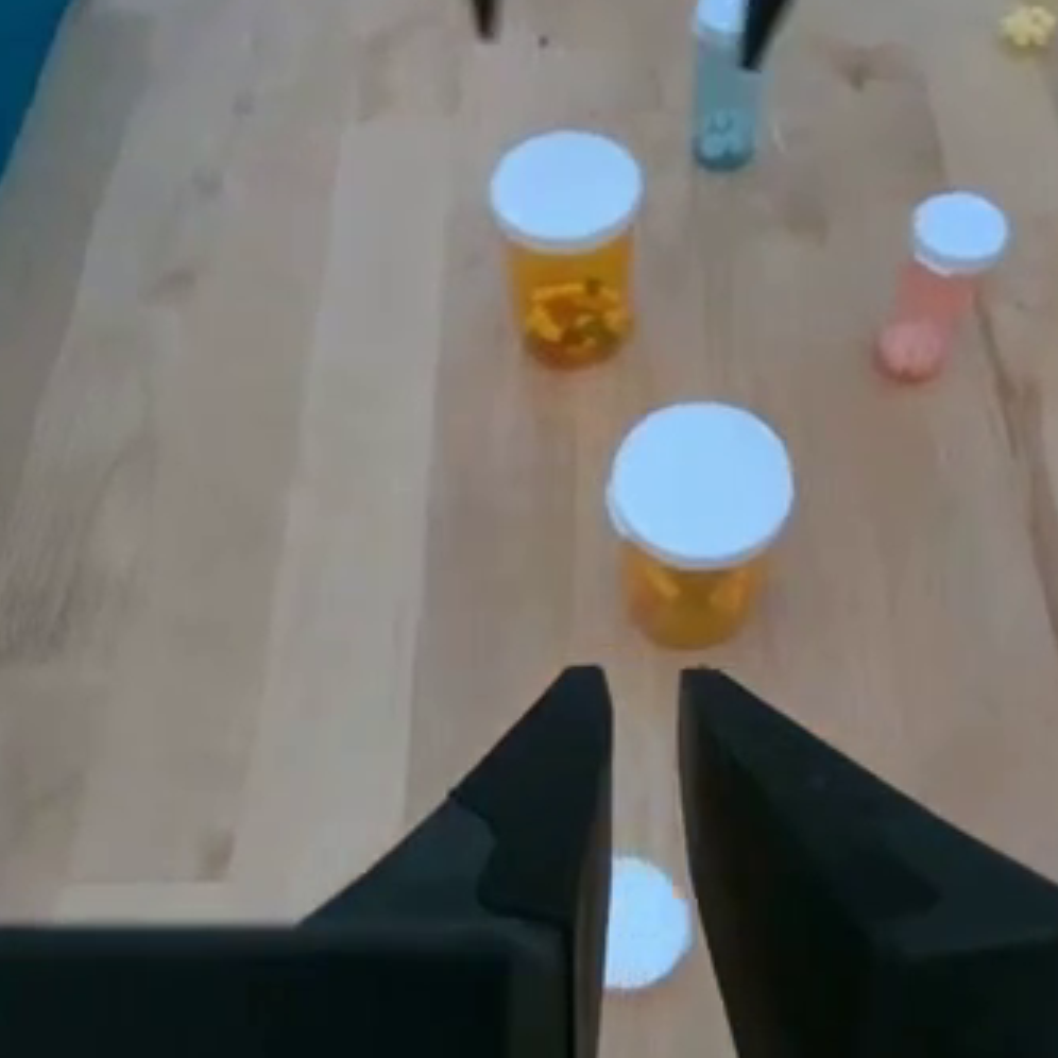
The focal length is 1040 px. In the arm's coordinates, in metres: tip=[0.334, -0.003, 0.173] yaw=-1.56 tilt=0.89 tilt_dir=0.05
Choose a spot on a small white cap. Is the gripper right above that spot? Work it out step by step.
Small white cap: pixel (635, 919)
Where the gripper would land: (637, 930)
Error right in the image ≈ 0.000 m
Error up in the image ≈ 0.002 m
Image right, in the arm's axes = (cos(yaw), sin(yaw)) = (cos(-1.56), sin(-1.56)) = (0.011, -1.000)
Image up, in the arm's axes = (-sin(yaw), cos(yaw)) = (1.000, 0.011)
Move = error right × image right + error up × image up = 0.000 × (0.011, -1.000) + 0.002 × (1.000, 0.011) = (0.002, 0.000) m
Target = tip + move = (0.334, -0.003) + (0.002, 0.000) = (0.336, -0.003) m
Distance to move = √(0.002² + 0.000²) = 0.002 m
Lined up (within 0.02 m)? 0.002 < 0.02, so yes
